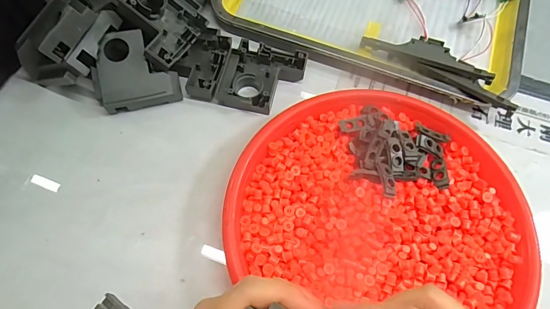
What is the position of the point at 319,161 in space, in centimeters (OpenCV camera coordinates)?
(4.0, 0.6, 33.7)

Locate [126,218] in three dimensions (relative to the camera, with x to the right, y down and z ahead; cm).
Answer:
(-13.4, 5.8, 33.6)

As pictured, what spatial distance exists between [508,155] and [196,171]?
314 millimetres

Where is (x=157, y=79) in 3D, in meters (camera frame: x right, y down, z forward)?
(-0.117, -0.075, 0.372)

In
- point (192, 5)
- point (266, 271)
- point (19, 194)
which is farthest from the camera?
point (192, 5)

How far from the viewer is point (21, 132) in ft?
1.206

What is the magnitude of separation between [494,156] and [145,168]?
32.5 centimetres

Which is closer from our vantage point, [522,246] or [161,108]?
[522,246]

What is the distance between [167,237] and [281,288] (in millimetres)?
170

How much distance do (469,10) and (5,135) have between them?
0.535 meters

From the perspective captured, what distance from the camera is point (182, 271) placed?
317mm

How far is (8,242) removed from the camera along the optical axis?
32.6 centimetres

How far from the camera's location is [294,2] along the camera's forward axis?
454mm

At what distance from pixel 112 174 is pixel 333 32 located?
0.942 ft

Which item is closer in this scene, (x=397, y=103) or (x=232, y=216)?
(x=232, y=216)

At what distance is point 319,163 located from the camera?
1.101 feet

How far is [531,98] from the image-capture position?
16.20 inches

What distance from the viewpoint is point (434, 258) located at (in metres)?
0.308

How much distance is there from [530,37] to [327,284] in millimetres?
388

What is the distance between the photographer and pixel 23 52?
36.3 centimetres

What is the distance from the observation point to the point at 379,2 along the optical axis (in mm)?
459

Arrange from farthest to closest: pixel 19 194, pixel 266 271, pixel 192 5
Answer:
pixel 192 5 > pixel 19 194 > pixel 266 271

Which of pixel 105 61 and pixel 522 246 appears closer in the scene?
pixel 522 246
